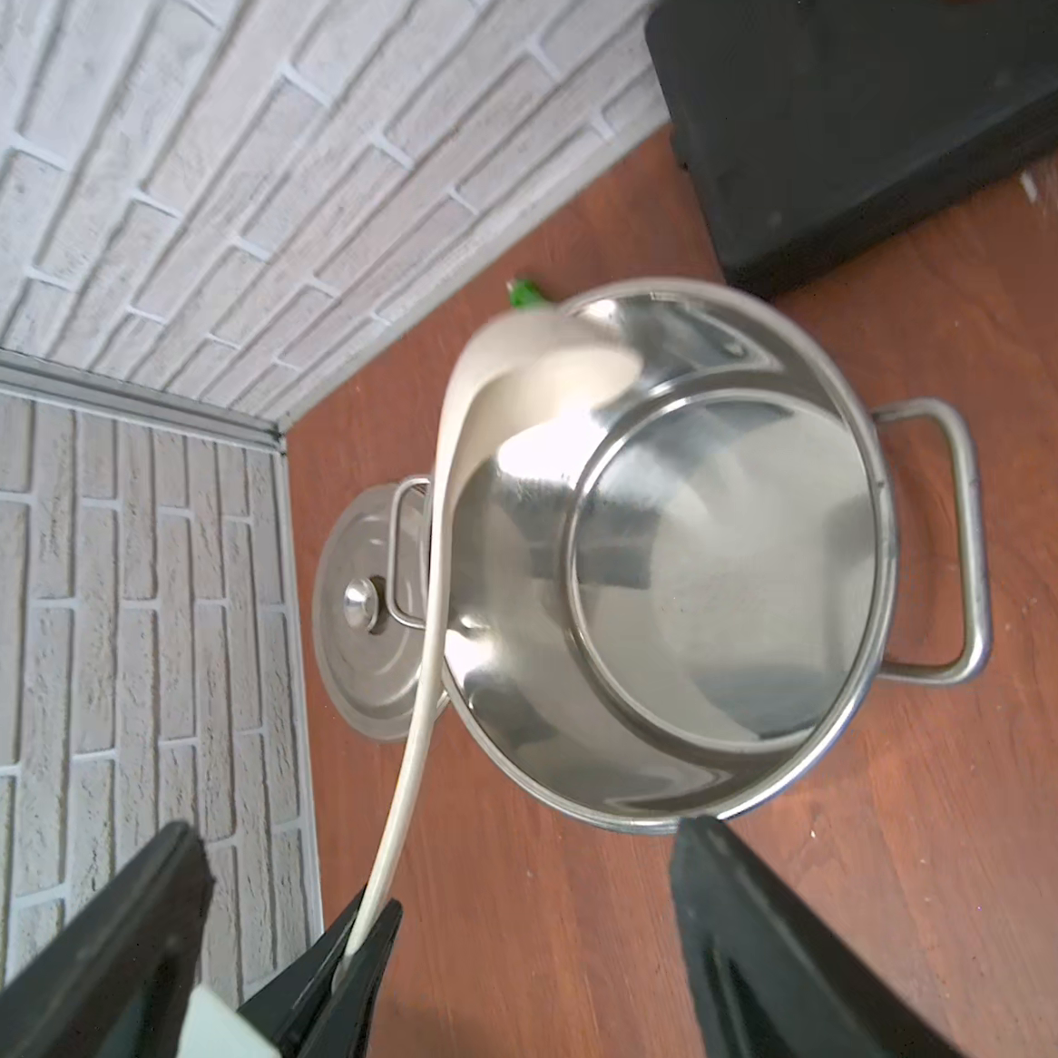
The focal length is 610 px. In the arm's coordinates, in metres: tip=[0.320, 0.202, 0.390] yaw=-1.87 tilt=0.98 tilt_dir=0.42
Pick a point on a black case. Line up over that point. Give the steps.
Black case: at (876, 115)
Going straight down, the gripper lands at: (821, 737)
Offset right in the image ≈ 0.038 m
Offset up in the image ≈ 0.313 m
Image right, in the arm's axes = (cos(yaw), sin(yaw)) = (cos(-1.87), sin(-1.87)) = (-0.295, -0.956)
Image up, in the arm's axes = (-sin(yaw), cos(yaw)) = (0.956, -0.295)
Move = offset right × image right + offset up × image up = 0.038 × (-0.295, -0.956) + 0.313 × (0.956, -0.295) = (0.288, -0.129) m
Goal = tip + move = (0.320, 0.202) + (0.288, -0.129) = (0.608, 0.073) m
Length of the move = √(0.288² + (-0.129)²) = 0.316 m
Lined up to begin with (within 0.02 m)? 0.316 ≥ 0.02, so no
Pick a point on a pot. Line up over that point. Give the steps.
Pot: at (544, 587)
Going straight down, the gripper lands at: (821, 737)
Offset right in the image ≈ -0.222 m
Offset up in the image ≈ 0.080 m
Image right, in the arm's axes = (cos(yaw), sin(yaw)) = (cos(-1.87), sin(-1.87)) = (-0.295, -0.956)
Image up, in the arm's axes = (-sin(yaw), cos(yaw)) = (0.956, -0.295)
Move = offset right × image right + offset up × image up = -0.222 × (-0.295, -0.956) + 0.080 × (0.956, -0.295) = (0.142, 0.189) m
Goal = tip + move = (0.320, 0.202) + (0.142, 0.189) = (0.462, 0.391) m
Length of the move = √(0.142² + 0.189²) = 0.236 m
Lined up to begin with (within 0.02 m)? 0.236 ≥ 0.02, so no
